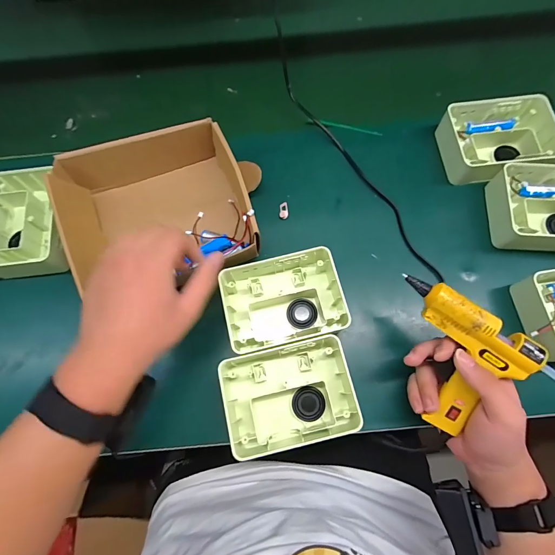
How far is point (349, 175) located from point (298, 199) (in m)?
0.084

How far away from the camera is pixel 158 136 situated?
435 mm

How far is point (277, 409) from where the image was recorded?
38.9 cm

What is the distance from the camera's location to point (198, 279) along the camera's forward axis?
32.3 cm

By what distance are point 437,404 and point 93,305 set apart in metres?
0.345

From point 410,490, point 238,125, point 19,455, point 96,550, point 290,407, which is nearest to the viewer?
point 19,455

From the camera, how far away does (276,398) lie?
393 mm

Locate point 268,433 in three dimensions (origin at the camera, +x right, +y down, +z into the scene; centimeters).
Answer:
(-1.0, 17.9, 37.7)

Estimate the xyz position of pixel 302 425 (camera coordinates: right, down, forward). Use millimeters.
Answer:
(29, 172, 379)

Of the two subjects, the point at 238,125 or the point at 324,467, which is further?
the point at 238,125

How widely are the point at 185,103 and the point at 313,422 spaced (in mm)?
541

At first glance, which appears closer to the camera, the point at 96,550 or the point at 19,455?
the point at 19,455

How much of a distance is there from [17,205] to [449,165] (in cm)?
63.6

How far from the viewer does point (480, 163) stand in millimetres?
448

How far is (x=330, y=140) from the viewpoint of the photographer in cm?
49.2

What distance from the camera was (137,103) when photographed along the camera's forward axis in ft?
1.872

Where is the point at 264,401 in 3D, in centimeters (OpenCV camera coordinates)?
(-1.5, 14.8, 39.2)

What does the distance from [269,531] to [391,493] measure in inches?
6.87

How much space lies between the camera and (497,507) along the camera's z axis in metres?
0.312

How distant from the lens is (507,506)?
312 millimetres

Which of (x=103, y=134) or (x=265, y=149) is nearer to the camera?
(x=265, y=149)

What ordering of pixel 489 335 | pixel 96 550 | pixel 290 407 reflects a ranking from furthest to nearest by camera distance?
1. pixel 96 550
2. pixel 290 407
3. pixel 489 335
